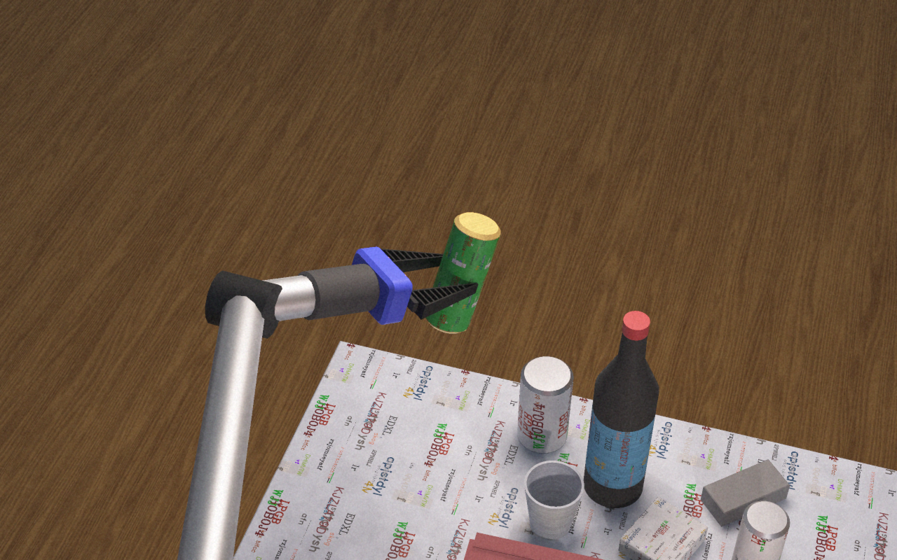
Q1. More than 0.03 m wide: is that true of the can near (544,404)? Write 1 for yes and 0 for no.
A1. 1

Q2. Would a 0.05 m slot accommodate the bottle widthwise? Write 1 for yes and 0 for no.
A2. 0

